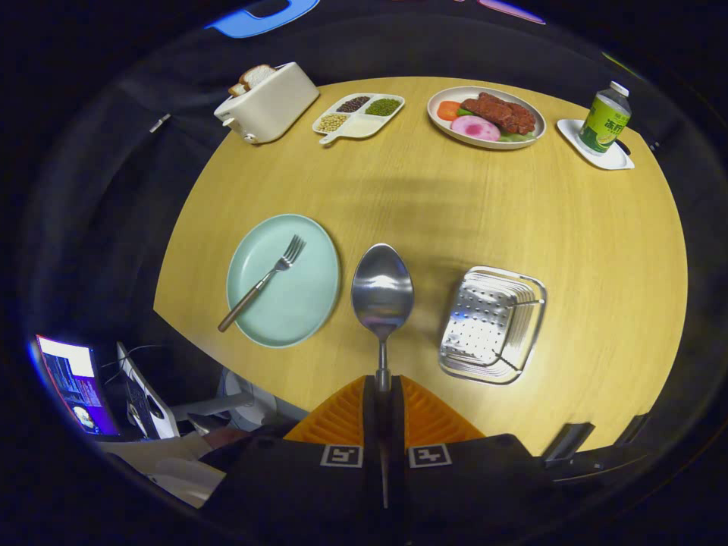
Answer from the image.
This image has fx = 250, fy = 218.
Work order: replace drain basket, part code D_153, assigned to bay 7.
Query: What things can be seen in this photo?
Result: A table holds a toaster with bread, a divided dish, plates, food, a bottle, a fork and a metal basket, with a spoon held in a gripper.
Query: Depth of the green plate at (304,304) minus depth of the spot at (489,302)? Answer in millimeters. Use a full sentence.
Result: Relative to the spot at (489,302), the green plate at (304,304) is further back by 76 mm.
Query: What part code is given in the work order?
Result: Part code D_153
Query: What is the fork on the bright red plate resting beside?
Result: The plate under the fork is not red; it is a pale green-blue, and the fork is the only thing resting on it.
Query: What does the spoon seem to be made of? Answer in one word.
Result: Metal
